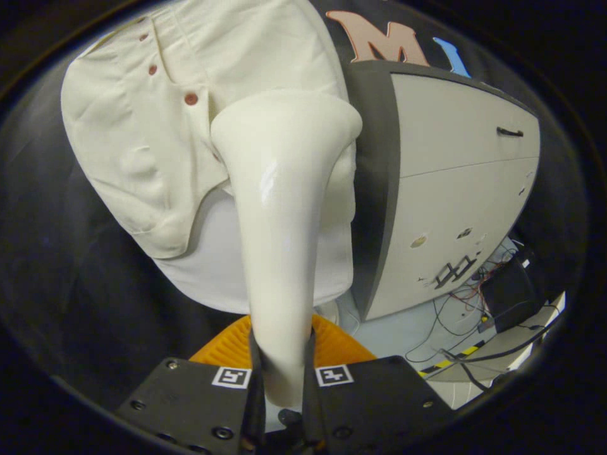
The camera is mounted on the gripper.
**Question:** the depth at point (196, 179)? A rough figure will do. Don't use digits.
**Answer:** Twenty centimetres

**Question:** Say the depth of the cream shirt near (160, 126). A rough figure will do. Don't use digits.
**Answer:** Fifteen centimetres

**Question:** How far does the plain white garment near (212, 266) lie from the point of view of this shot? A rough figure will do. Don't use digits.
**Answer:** Thirty centimetres

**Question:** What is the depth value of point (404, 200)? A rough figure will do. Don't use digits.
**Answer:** Twenty-five centimetres

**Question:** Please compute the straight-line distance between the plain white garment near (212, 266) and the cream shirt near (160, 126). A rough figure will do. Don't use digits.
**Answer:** Twenty-five centimetres

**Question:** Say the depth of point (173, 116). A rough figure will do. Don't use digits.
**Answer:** Fifteen centimetres

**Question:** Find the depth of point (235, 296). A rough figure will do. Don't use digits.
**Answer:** Thirty-six centimetres

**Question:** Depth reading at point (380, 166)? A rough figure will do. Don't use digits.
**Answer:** Twenty-two centimetres

